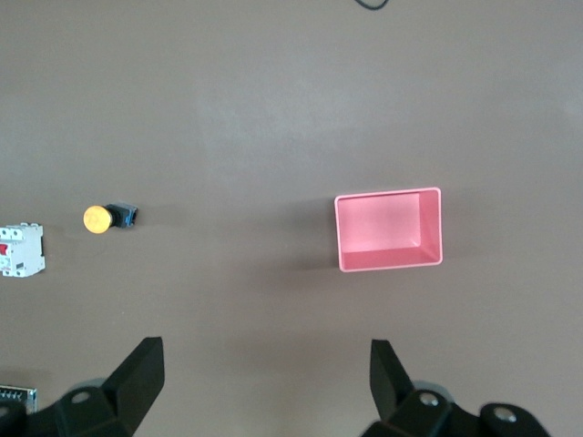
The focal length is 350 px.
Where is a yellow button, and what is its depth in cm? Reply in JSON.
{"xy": [97, 218], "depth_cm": 48.9}
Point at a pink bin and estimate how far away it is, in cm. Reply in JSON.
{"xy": [389, 229], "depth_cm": 55.6}
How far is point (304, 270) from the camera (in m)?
0.573
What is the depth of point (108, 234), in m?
0.574
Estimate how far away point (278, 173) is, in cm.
54.9
